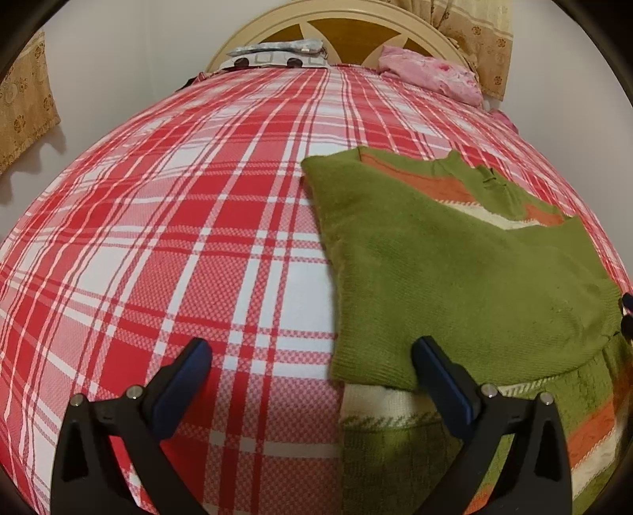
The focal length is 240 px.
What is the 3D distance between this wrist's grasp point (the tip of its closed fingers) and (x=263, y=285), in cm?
3.7

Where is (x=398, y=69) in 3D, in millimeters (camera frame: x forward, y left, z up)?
(823, -436, 980)

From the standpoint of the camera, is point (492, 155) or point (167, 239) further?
point (492, 155)

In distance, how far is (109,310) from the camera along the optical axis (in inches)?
4.52

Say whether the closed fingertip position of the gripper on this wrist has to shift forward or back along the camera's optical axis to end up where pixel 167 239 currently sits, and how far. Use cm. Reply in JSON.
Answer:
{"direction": "forward", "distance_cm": 2.2}

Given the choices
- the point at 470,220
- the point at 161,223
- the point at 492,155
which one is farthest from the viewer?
the point at 492,155

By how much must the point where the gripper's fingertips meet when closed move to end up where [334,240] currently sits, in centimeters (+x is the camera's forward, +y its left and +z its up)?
(0.2, -1.4, 5.1)

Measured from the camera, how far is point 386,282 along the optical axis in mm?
107

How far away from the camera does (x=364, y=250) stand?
11.4 cm

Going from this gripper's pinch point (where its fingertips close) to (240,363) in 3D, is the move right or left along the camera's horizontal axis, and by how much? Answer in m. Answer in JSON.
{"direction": "left", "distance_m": 0.032}

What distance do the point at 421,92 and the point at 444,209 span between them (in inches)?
35.14

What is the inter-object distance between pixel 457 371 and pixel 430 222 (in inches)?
3.31

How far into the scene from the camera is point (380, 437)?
0.079m

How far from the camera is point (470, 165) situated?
0.257 m

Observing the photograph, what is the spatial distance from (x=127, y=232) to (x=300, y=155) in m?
0.176

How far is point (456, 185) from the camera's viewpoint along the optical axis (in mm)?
202

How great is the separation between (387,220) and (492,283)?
76mm

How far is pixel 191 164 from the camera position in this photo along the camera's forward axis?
0.219 m

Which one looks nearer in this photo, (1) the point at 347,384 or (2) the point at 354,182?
(1) the point at 347,384

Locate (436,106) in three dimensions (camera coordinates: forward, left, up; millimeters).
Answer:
(508, -361, 468)

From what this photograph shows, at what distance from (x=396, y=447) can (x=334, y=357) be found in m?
0.049

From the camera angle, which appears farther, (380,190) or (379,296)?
(380,190)

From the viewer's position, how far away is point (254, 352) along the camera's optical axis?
0.359ft

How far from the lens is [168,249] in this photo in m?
0.147

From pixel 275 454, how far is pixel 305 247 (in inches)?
4.59

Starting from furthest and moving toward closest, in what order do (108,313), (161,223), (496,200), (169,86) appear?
(169,86)
(496,200)
(161,223)
(108,313)

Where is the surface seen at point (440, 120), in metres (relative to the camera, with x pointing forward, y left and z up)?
(0.404, -0.289, 0.331)
